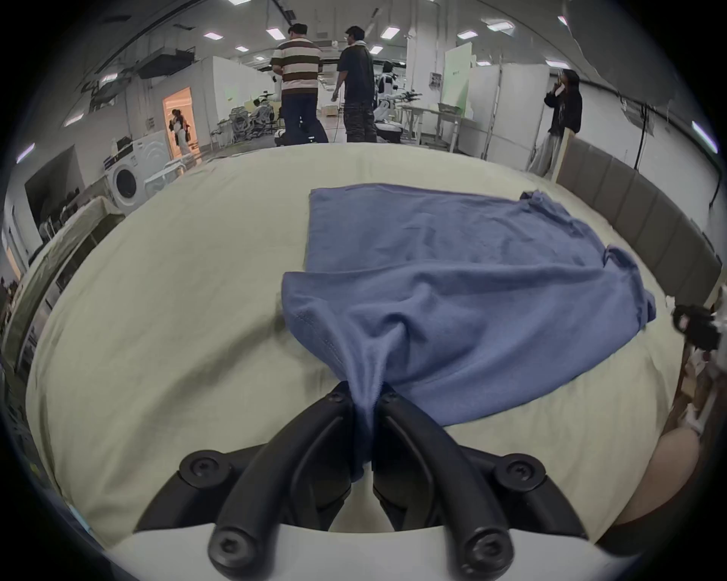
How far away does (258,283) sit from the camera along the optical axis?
0.588 ft

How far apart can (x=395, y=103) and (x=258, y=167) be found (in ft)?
12.58

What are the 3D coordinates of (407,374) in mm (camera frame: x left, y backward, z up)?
(-30, -140, -57)

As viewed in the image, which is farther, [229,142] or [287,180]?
[229,142]

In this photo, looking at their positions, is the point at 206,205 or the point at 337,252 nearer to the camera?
the point at 337,252

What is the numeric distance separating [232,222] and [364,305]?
0.24m

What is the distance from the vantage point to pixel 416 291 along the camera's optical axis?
17.9 centimetres

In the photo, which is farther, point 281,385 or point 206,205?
point 206,205

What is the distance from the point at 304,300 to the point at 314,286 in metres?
0.02

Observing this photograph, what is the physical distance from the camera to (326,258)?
8.05 inches

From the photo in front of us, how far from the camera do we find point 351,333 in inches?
5.73

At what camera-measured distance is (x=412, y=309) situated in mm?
160

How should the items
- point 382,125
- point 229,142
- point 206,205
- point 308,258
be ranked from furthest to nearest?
1. point 229,142
2. point 382,125
3. point 206,205
4. point 308,258

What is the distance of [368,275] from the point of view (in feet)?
0.64

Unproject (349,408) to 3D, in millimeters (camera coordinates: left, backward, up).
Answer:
(7, -95, -57)

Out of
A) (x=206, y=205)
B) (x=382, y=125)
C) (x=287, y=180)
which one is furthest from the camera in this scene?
(x=382, y=125)

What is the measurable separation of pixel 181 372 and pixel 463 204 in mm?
422

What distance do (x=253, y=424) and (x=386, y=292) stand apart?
0.14 meters

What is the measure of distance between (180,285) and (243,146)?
224.39 inches

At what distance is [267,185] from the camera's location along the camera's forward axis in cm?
37.1

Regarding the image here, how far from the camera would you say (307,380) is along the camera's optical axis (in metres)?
0.12

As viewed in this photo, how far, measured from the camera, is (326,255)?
208 millimetres

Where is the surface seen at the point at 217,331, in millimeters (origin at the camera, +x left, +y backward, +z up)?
(114, -141, -31)
